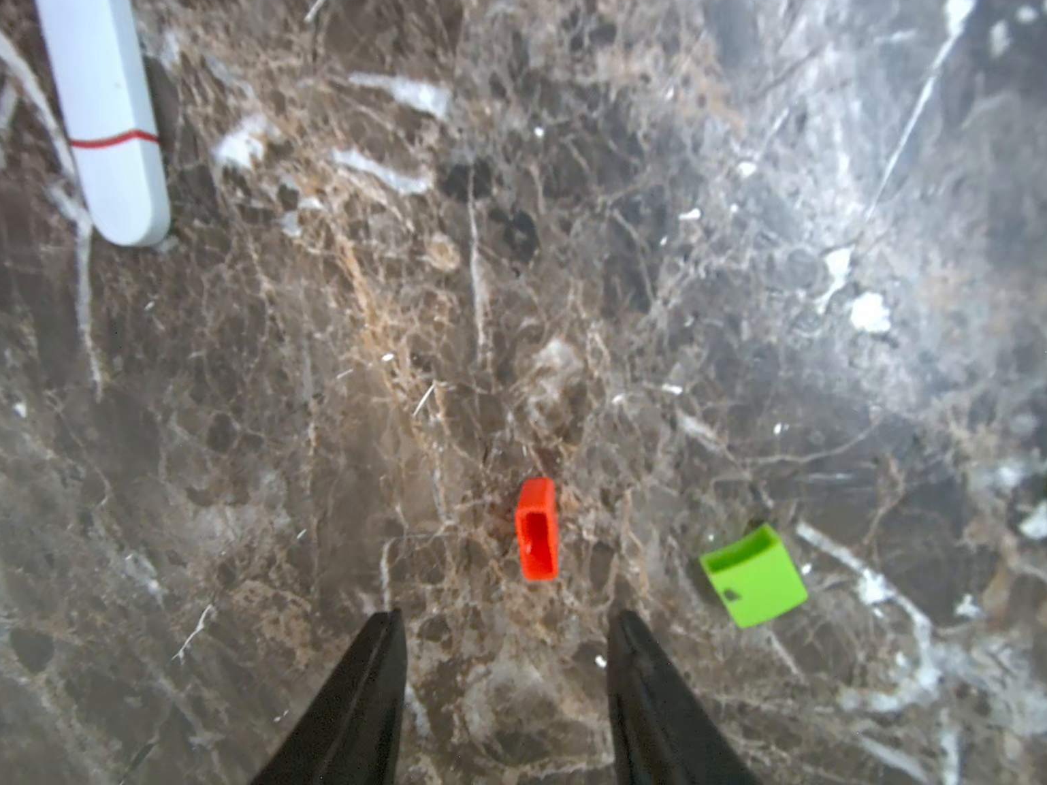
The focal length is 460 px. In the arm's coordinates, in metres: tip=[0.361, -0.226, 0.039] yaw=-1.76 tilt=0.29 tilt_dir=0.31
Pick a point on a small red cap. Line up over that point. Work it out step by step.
Small red cap: pixel (538, 531)
Spot straight below the gripper: (515, 568)
Error right in the picture ≈ 0.005 m
Error up in the picture ≈ 0.010 m
Picture right, in the arm's axes = (cos(yaw), sin(yaw)) = (cos(-1.76), sin(-1.76)) = (-0.188, -0.982)
Picture up, in the arm's axes = (-sin(yaw), cos(yaw)) = (0.982, -0.188)
Move = error right × picture right + error up × picture up = 0.005 × (-0.188, -0.982) + 0.010 × (0.982, -0.188) = (0.009, -0.007) m
New position = tip + move = (0.361, -0.226) + (0.009, -0.007) = (0.370, -0.233) m
Length of the move = √(0.009² + (-0.007)²) = 0.011 m
Already lined up (within 0.02 m)? 0.011 < 0.02, so yes
